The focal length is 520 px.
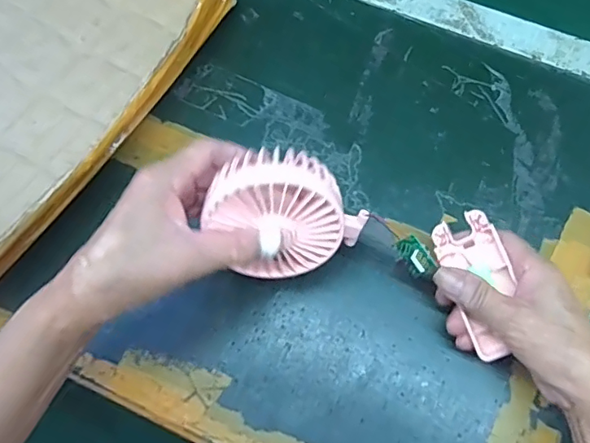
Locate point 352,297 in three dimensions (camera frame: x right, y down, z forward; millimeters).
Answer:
(47, 57, 407)

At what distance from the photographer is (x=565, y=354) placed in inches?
11.36

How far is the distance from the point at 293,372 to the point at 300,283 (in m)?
0.064

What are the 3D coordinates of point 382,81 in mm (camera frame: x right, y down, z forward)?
(83, -132, 462)

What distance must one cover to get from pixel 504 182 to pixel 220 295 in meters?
0.248

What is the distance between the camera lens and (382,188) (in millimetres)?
430

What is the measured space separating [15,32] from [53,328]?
360 millimetres

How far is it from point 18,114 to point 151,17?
0.147 meters

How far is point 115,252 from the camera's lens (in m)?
0.307

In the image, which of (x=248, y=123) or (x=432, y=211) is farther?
(x=248, y=123)

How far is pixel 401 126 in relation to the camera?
1.463 ft

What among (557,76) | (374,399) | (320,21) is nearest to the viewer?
(374,399)

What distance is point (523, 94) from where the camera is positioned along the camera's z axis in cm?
44.1

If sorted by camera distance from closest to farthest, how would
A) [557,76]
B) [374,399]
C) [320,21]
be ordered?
[374,399] → [557,76] → [320,21]

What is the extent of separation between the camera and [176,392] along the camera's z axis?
40.7 centimetres

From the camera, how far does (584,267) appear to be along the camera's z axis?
38.8 centimetres

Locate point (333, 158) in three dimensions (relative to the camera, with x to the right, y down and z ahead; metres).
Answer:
(0.035, -0.056, 0.444)

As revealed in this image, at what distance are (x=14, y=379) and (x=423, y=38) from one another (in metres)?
0.402

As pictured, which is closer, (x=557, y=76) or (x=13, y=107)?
(x=557, y=76)

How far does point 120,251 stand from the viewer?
30.7cm

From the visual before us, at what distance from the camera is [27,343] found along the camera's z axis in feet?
1.018

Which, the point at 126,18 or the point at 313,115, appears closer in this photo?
the point at 313,115

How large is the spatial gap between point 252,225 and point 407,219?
0.492 ft
